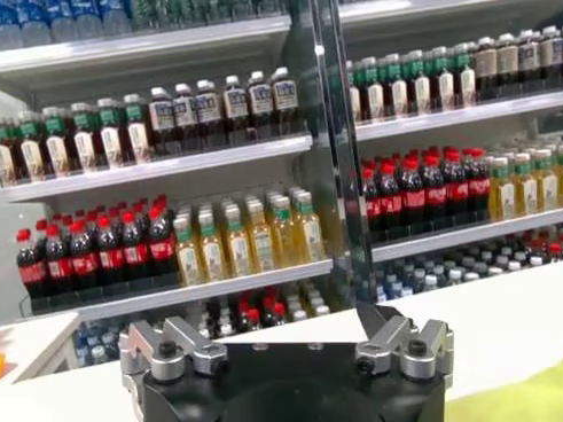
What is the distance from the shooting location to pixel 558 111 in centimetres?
147.1

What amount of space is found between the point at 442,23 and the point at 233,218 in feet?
3.233

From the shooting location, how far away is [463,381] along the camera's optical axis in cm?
39.5

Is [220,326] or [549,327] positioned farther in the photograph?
[220,326]

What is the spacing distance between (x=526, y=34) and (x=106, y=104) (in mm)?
1264

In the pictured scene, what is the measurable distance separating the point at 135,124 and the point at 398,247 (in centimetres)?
81.9

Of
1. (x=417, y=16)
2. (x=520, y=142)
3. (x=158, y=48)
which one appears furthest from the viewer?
(x=520, y=142)

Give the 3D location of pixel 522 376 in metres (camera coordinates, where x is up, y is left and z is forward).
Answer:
(-0.166, -0.240, 0.389)

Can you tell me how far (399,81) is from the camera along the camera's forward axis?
3.732ft

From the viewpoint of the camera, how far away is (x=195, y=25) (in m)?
1.051

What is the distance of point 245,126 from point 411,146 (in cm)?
67.8

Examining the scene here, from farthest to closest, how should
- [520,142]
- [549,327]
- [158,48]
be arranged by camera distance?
[520,142]
[158,48]
[549,327]

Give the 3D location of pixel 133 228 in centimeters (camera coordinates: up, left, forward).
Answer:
(-4.9, 41.3, 102.7)

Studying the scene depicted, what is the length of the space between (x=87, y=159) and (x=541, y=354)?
1.046 metres

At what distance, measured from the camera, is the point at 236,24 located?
1054 millimetres

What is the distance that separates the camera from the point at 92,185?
1.005 meters

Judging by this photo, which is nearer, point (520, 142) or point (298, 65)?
point (298, 65)

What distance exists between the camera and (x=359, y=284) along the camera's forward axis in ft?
3.402

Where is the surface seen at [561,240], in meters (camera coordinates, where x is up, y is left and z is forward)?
(-0.102, -0.971, 1.369)

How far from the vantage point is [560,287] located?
57.2cm

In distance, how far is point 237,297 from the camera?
4.023 feet

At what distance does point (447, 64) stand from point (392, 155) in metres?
0.309

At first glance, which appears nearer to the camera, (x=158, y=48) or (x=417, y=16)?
(x=158, y=48)
